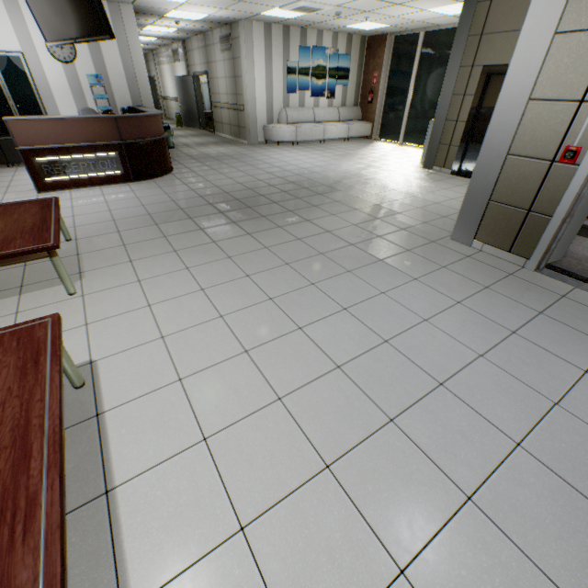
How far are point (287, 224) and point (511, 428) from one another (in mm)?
3498

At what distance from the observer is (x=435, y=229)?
4328 millimetres

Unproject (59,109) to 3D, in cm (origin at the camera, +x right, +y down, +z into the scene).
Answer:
(-591, -464, 741)

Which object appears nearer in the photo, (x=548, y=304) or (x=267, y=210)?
(x=548, y=304)

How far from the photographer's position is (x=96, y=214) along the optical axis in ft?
15.1

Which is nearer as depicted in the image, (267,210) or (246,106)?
(267,210)

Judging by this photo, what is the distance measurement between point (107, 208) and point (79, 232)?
3.36 feet

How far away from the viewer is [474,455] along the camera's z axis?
5.39 feet

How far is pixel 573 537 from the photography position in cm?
134

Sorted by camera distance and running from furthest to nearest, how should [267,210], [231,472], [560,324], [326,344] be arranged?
[267,210], [560,324], [326,344], [231,472]

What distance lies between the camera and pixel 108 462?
1.58 m

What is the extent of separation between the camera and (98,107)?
778cm

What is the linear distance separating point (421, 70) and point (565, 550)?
12.5m

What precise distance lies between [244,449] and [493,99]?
801cm

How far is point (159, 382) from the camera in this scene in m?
2.01

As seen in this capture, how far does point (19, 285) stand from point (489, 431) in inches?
165

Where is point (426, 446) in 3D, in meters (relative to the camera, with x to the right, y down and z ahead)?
(0.76, 0.87, 1.68)

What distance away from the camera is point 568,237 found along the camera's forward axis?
132 inches

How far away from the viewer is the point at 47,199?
137 inches

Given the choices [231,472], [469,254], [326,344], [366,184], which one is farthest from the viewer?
[366,184]

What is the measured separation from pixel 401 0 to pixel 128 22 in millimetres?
6547

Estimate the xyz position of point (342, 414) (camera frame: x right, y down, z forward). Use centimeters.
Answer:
(30, 75, 183)

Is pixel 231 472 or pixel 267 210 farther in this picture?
pixel 267 210
